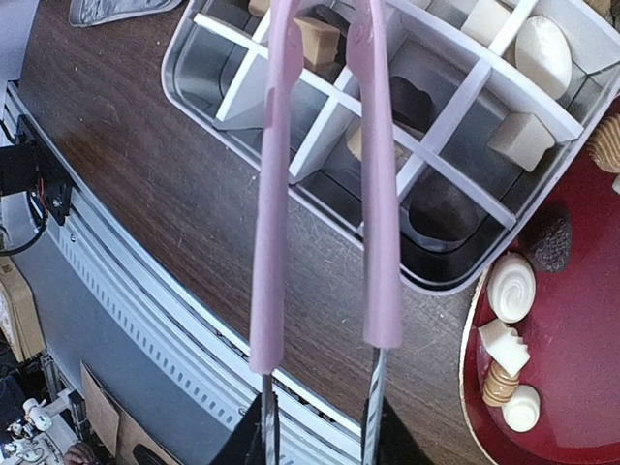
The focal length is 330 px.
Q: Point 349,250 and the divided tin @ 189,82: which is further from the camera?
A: Point 349,250.
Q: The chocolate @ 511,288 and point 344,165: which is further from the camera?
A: Point 344,165.
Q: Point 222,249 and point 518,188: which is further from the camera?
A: Point 222,249.
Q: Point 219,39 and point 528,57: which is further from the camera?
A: Point 219,39.
